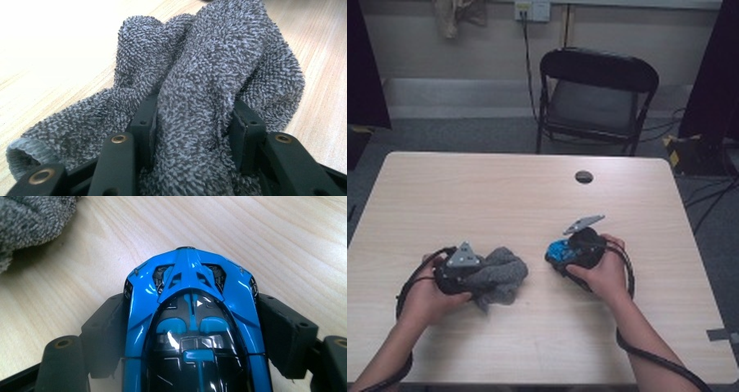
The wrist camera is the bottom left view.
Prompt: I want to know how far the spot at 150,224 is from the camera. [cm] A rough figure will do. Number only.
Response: 13

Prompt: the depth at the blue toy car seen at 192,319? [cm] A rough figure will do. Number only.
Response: 7

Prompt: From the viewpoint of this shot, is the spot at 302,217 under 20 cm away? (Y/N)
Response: Y

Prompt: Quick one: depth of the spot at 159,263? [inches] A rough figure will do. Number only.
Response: 3

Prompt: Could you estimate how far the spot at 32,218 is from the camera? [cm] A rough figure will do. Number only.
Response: 10

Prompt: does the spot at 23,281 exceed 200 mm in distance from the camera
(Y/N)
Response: N

